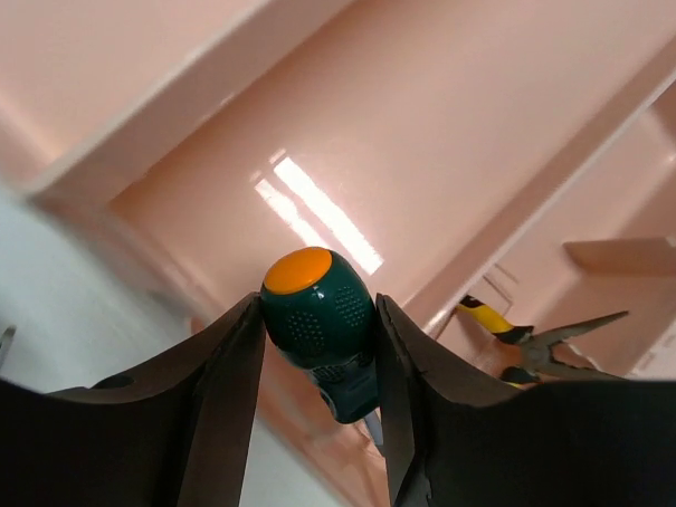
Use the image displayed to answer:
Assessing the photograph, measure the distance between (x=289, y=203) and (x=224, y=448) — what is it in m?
0.144

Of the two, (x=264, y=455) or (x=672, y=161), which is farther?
(x=672, y=161)

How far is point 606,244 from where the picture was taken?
339mm

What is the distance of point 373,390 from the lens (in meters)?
0.139

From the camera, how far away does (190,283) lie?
0.199 m

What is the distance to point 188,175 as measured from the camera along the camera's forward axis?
20.5 cm

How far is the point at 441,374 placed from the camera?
81 mm

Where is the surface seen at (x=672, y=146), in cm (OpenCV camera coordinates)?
(30.9, -9.9, 40.0)

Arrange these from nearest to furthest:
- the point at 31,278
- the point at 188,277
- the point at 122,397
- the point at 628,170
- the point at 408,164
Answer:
the point at 122,397 → the point at 188,277 → the point at 408,164 → the point at 31,278 → the point at 628,170

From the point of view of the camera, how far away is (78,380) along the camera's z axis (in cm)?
31.4

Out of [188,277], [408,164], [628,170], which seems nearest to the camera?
[188,277]

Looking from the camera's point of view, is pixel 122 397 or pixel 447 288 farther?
pixel 447 288

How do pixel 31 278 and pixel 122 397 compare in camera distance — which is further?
pixel 31 278

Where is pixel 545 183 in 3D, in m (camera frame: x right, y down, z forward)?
(0.101, -0.034, 0.212)

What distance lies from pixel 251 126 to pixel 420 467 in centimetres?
18.5

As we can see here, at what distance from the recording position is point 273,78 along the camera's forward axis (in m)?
0.211

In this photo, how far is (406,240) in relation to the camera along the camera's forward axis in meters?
0.220

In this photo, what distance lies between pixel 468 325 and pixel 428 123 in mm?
177

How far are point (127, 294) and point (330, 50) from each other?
0.226m

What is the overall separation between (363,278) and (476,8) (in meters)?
0.154

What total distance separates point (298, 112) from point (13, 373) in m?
0.277

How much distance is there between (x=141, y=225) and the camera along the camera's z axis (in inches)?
7.78

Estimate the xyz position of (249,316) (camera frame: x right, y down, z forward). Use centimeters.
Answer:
(-2.5, 1.8, 12.2)
